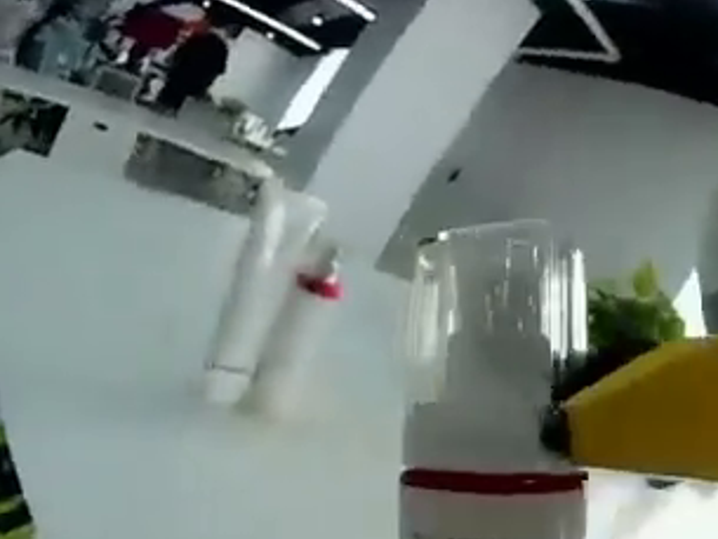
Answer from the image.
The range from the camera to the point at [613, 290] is 1111 mm.
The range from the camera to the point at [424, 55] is 2760 mm.
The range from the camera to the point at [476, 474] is 74 mm.
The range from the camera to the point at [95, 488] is 257 mm.
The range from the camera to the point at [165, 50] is 4127 mm.
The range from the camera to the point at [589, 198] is 2839 mm.
